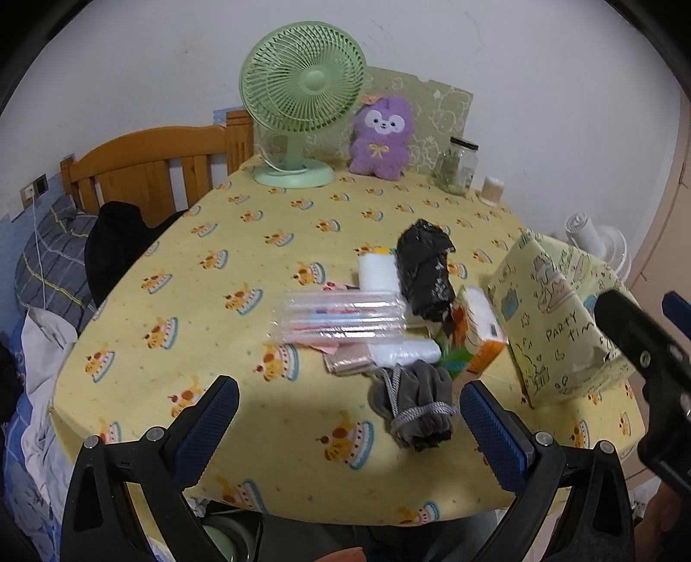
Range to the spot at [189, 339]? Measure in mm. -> 202mm
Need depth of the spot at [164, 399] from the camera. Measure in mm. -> 158mm
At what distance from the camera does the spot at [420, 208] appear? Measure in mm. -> 466mm
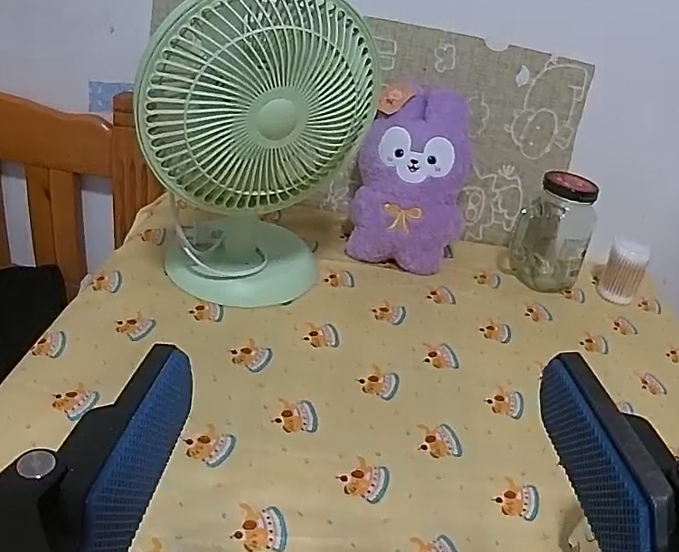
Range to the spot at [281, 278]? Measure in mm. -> 598mm
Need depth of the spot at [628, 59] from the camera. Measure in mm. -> 629mm
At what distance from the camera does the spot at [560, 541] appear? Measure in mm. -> 352mm
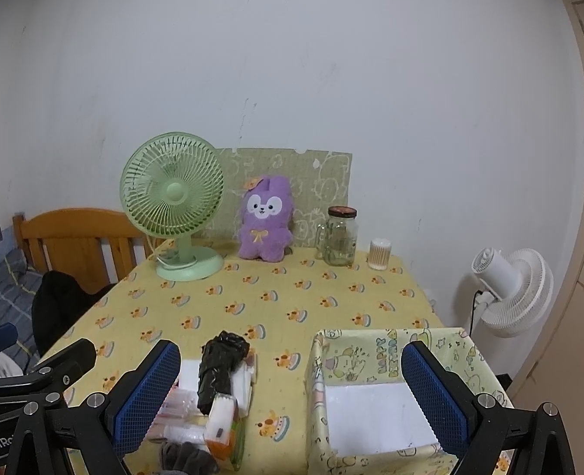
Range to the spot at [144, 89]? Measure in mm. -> 642mm
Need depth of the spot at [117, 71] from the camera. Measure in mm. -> 613mm
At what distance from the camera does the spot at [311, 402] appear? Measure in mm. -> 206mm
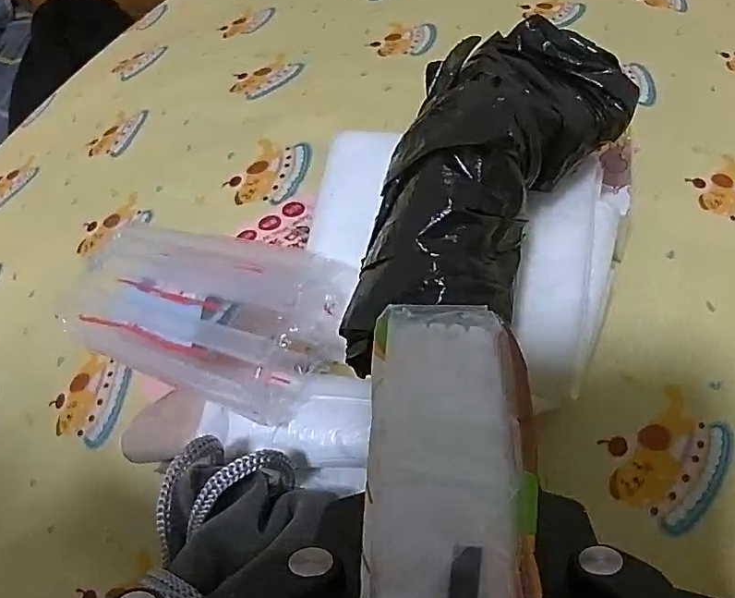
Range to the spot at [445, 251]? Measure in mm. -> 113mm
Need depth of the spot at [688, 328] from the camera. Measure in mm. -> 158mm
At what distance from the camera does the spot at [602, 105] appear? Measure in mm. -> 128mm
